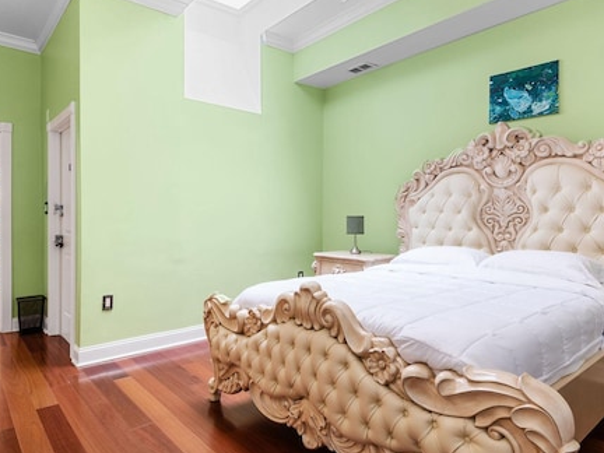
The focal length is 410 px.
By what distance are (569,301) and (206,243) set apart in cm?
279

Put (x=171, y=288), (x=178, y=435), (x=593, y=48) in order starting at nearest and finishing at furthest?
1. (x=178, y=435)
2. (x=593, y=48)
3. (x=171, y=288)

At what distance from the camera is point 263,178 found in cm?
431

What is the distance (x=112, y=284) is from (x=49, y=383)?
816mm

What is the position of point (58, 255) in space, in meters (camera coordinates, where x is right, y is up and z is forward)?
(-2.35, -0.27, 3.76)

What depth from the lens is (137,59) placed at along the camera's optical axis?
3323 mm

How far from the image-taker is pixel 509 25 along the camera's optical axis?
3.35 m

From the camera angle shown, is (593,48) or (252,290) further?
(593,48)

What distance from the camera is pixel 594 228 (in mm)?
2839

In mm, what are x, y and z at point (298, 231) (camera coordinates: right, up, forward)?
(-54, -52, 4664)

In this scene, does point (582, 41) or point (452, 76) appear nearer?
point (582, 41)

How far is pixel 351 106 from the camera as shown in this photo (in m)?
4.59

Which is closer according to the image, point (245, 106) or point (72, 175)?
point (72, 175)

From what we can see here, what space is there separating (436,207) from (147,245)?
8.25ft

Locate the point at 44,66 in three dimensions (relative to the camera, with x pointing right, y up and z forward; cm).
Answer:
(-267, 166, 402)

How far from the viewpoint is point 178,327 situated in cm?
360

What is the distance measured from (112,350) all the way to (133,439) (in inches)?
51.8

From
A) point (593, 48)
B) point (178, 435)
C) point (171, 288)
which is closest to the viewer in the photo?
point (178, 435)

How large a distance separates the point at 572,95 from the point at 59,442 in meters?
3.89

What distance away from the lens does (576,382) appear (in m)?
1.76

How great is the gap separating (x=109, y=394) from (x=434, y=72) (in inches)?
145

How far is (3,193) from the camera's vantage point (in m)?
3.88

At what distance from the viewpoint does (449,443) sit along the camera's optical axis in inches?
53.3
